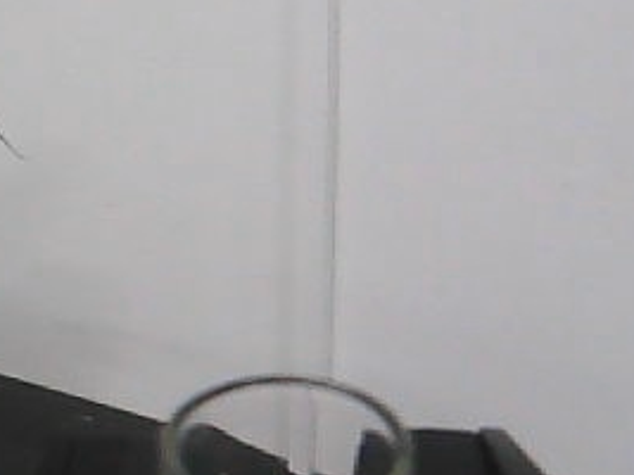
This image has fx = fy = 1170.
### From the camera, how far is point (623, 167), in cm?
70.6cm

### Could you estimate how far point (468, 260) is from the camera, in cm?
76.8cm

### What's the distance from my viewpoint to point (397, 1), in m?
0.748m

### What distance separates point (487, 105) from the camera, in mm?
736mm

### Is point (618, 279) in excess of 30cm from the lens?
yes

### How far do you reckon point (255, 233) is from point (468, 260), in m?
0.163m

